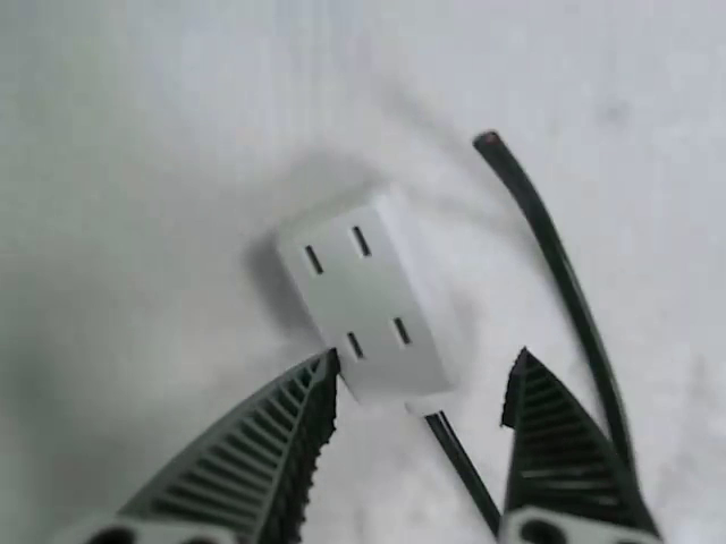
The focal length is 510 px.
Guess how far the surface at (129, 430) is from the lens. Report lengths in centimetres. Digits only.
14.0
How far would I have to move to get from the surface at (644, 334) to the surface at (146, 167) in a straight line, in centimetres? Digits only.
12.8
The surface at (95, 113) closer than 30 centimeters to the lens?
Yes.
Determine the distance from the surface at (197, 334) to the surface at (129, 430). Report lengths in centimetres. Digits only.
3.5
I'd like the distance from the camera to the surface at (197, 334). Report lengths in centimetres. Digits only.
13.2
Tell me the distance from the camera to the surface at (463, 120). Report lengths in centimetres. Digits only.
11.7
